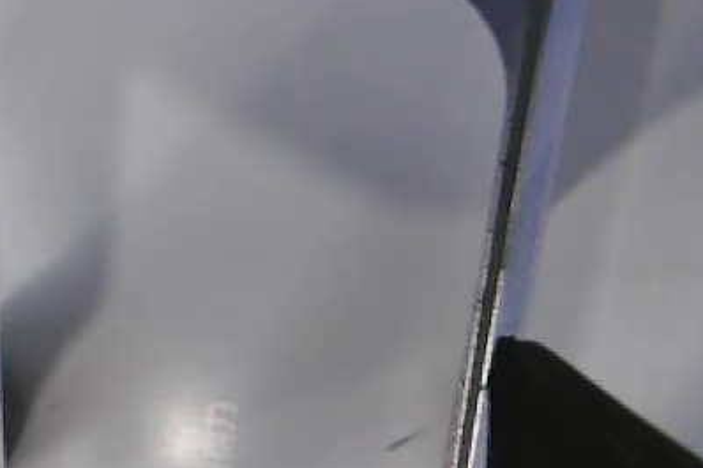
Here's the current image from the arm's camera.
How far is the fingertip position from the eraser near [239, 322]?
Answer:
approx 1.8 centimetres
